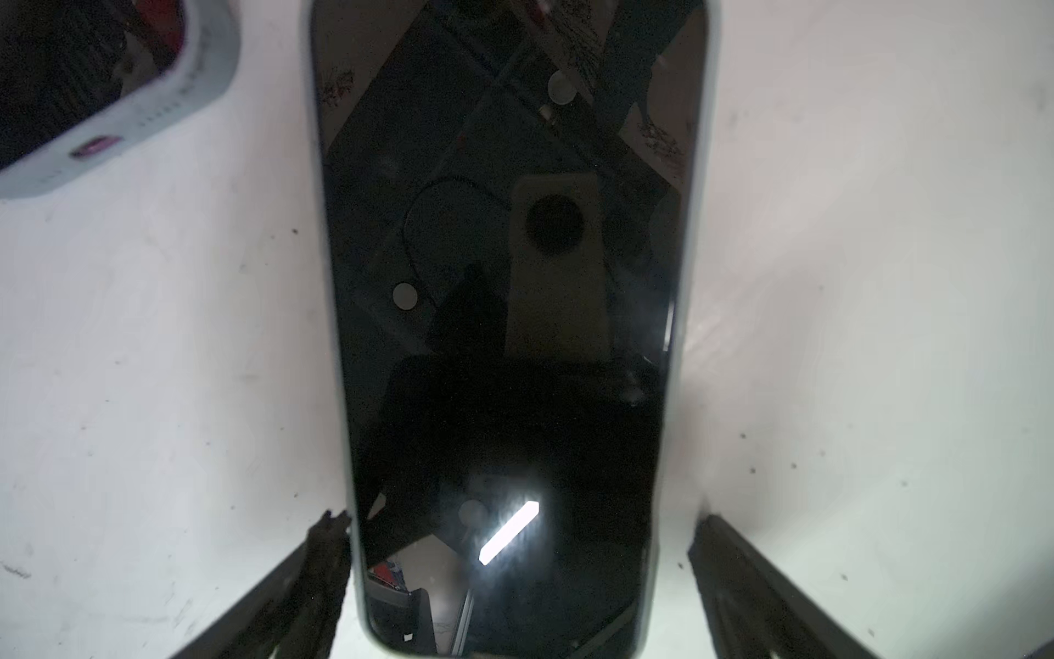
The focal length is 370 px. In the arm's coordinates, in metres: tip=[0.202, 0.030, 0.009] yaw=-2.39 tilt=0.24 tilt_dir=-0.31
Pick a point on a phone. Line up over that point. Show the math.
Phone: at (510, 127)
Spot straight below the gripper: (521, 535)
Gap right in the picture ≈ -0.002 m
Gap up in the picture ≈ 0.090 m
Picture right, in the arm's axes = (cos(yaw), sin(yaw)) = (cos(-2.39), sin(-2.39)) = (-0.731, -0.683)
Picture up, in the arm's axes = (-sin(yaw), cos(yaw)) = (0.683, -0.731)
Move = gap right × picture right + gap up × picture up = -0.002 × (-0.731, -0.683) + 0.090 × (0.683, -0.731) = (0.063, -0.064) m
Target = tip + move = (0.202, 0.030) + (0.063, -0.064) = (0.265, -0.034) m
Distance to move = √(0.063² + (-0.064)²) = 0.090 m
Lined up to begin with (within 0.02 m)? 0.090 ≥ 0.02, so no
